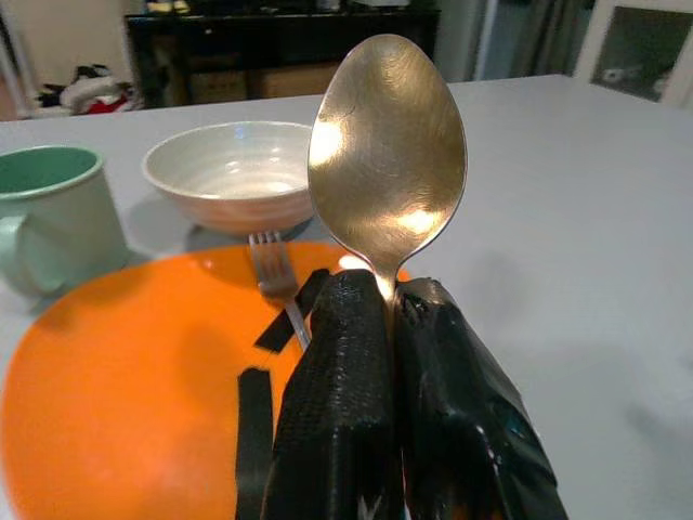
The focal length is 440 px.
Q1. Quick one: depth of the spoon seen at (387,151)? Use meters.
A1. Somewhere near 0.116 m.

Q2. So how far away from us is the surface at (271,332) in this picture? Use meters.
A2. Approximately 0.258 m.

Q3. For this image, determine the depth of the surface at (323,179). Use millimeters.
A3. Maybe 119 mm.

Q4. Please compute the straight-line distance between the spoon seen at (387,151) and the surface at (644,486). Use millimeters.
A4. It comes to 190 mm.

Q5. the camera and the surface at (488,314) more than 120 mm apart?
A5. yes

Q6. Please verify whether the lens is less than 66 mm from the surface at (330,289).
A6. no

